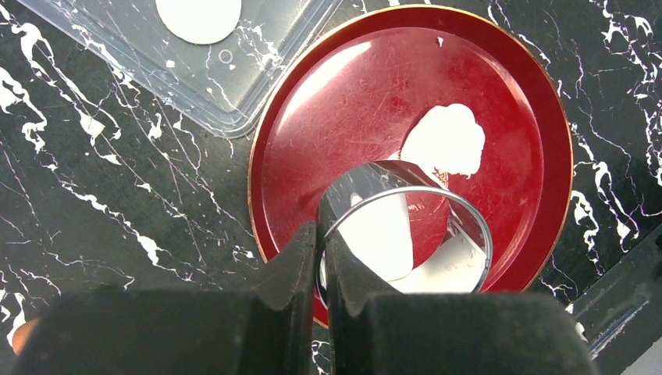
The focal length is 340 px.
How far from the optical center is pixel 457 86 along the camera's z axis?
31.1cm

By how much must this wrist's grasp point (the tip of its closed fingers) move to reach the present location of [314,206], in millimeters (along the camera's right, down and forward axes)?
(-7, -3, 155)

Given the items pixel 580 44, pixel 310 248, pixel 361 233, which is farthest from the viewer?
pixel 580 44

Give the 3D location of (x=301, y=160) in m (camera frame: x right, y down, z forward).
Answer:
(-0.020, -0.027, 0.297)

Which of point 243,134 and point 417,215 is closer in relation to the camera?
point 243,134

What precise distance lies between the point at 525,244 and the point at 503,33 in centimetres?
20.5

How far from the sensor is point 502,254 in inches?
13.56

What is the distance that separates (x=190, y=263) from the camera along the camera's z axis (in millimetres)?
295

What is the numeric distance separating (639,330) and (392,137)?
15.10 inches

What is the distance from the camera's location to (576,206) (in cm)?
35.5

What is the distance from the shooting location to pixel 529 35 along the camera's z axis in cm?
31.9

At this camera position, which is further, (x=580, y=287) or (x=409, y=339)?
(x=580, y=287)

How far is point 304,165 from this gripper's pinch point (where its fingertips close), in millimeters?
155

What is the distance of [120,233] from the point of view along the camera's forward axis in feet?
0.93

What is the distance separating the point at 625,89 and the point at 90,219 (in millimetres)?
527

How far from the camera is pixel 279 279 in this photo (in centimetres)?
8.5

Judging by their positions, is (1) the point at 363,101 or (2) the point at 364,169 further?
(1) the point at 363,101

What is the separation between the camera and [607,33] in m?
0.33

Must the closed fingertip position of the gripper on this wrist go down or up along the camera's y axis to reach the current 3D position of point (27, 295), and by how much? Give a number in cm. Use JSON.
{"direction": "down", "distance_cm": 6.9}

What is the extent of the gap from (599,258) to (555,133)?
16.2cm

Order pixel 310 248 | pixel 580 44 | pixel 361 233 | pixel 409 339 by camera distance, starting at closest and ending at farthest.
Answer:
pixel 409 339 → pixel 310 248 → pixel 361 233 → pixel 580 44

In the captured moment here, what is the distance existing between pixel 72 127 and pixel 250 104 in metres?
0.14

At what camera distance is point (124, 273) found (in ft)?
0.94

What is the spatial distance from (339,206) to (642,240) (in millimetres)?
433

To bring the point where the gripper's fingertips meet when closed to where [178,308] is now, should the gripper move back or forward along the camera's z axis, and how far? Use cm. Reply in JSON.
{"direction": "back", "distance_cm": 11.7}

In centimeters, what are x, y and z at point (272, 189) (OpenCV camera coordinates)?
(-4.6, -0.1, 29.6)

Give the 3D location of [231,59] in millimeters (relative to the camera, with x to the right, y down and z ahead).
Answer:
(-77, -108, 278)
